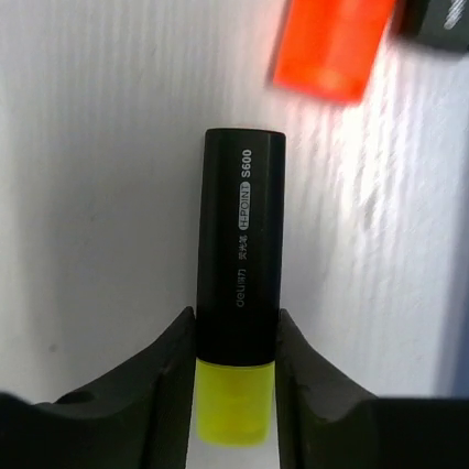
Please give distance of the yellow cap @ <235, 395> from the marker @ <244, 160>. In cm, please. 7.1cm
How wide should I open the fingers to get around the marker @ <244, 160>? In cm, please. 2.5cm
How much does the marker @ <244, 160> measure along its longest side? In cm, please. 9.7cm
